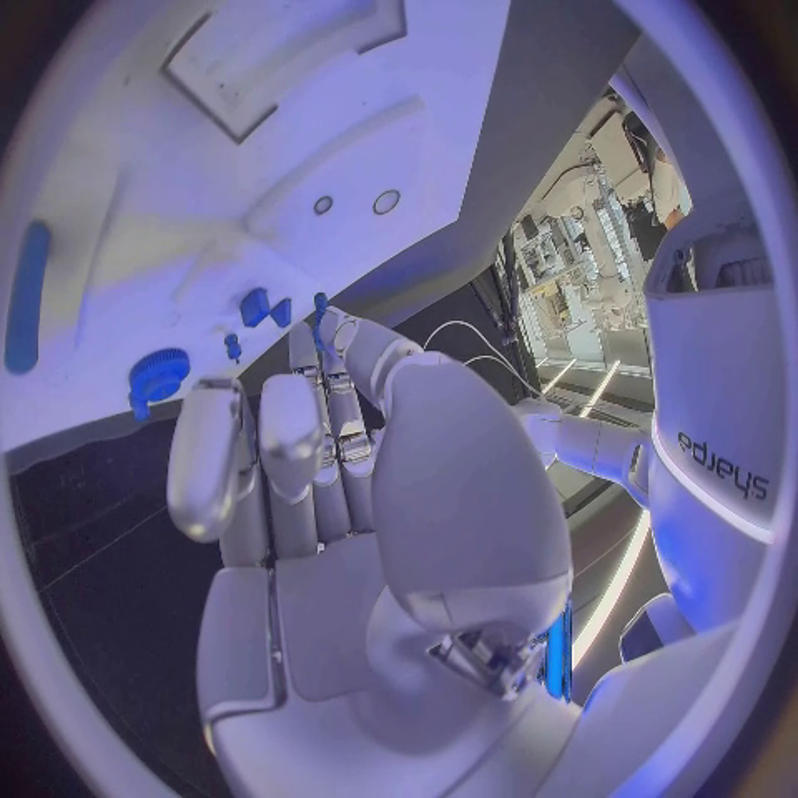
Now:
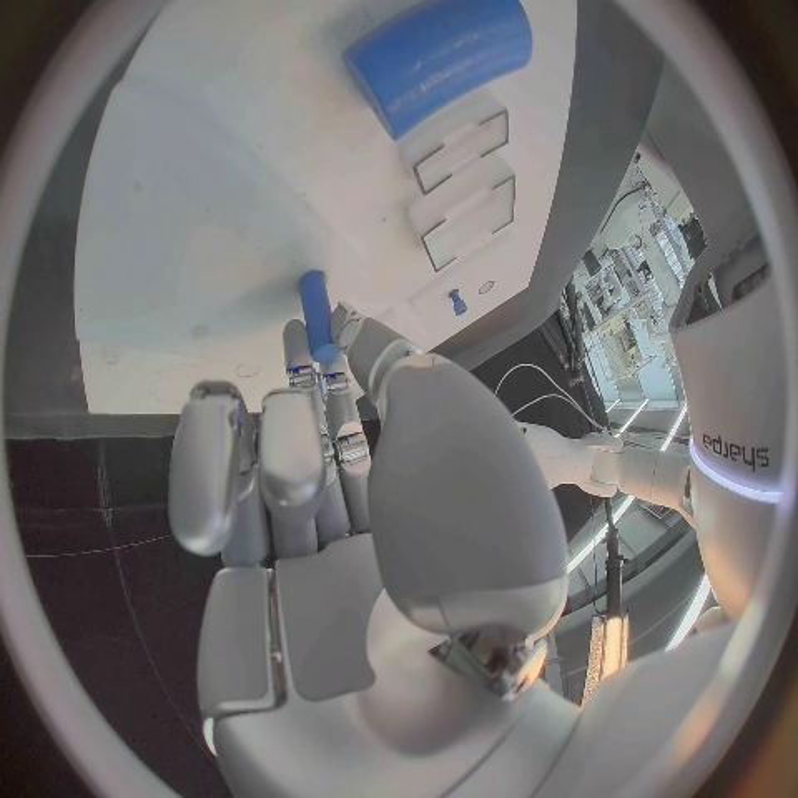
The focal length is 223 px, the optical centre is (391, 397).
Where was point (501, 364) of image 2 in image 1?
[430, 319]
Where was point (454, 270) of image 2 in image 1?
[320, 164]
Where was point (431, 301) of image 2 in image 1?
[293, 225]
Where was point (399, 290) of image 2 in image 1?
[222, 207]
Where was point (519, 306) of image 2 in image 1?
[448, 250]
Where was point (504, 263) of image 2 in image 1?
[420, 170]
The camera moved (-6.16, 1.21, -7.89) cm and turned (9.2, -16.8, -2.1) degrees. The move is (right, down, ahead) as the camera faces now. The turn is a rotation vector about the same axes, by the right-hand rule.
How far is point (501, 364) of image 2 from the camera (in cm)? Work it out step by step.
Same point in image 1: (430, 319)
Lens distortion: too large to triangulate
Estimated depth ≈ 69.8 cm
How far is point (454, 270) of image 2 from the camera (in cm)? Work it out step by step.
Same point in image 1: (320, 164)
Lens distortion: too large to triangulate
Estimated depth ≈ 18.6 cm
